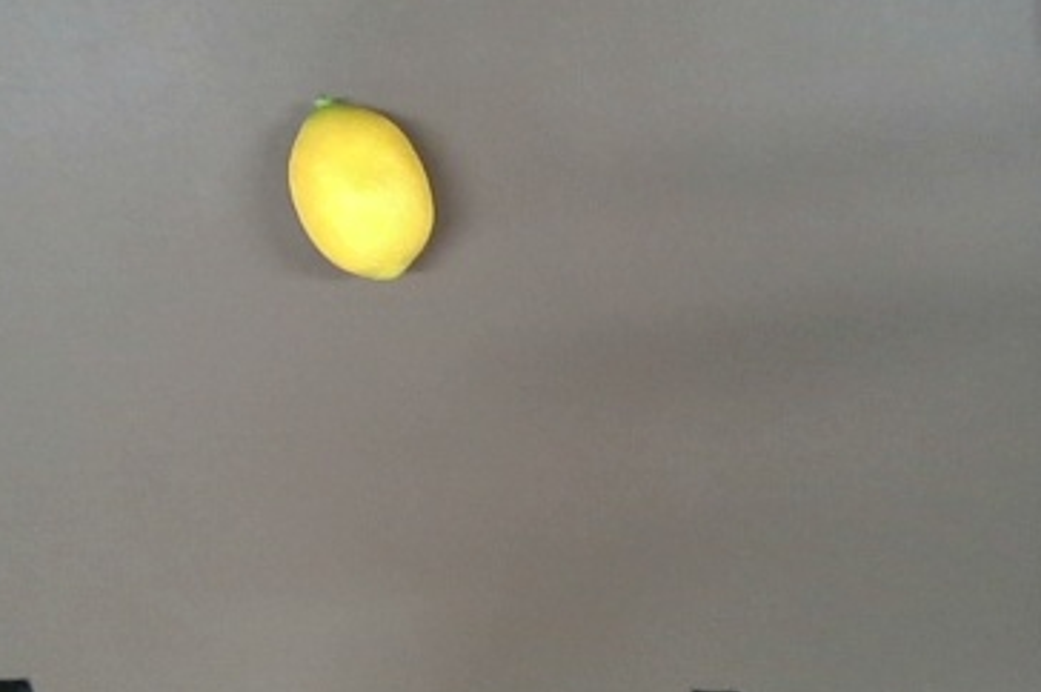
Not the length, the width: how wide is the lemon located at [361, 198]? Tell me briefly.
It's about 7.5 cm across.
